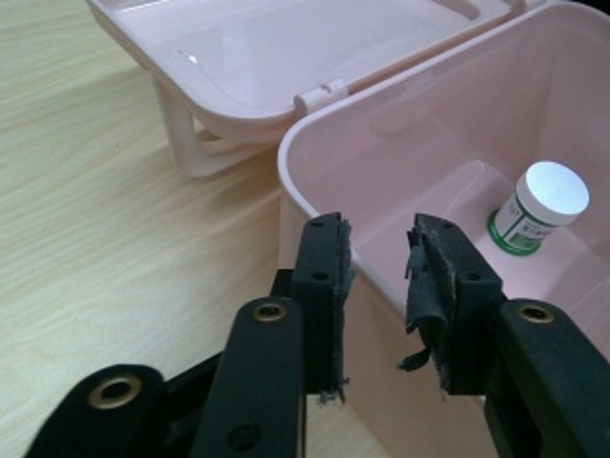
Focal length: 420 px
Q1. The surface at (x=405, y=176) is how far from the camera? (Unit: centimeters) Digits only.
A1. 24.9

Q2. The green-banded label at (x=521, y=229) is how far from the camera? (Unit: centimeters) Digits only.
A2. 25.3

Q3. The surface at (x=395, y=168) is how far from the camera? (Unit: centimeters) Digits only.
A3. 23.1

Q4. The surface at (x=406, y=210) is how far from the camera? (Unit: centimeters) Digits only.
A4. 28.6

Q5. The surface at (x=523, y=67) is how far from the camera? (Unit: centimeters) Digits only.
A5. 23.6

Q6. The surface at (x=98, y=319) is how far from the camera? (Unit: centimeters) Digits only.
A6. 23.1

